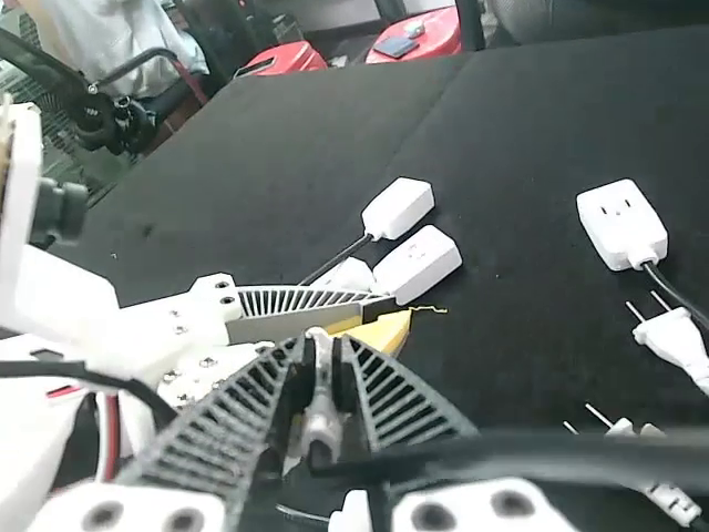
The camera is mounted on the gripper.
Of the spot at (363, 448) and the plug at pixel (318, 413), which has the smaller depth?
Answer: The spot at (363, 448)
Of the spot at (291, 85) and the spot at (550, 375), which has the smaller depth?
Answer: The spot at (550, 375)
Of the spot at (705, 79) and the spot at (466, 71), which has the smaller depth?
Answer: The spot at (705, 79)
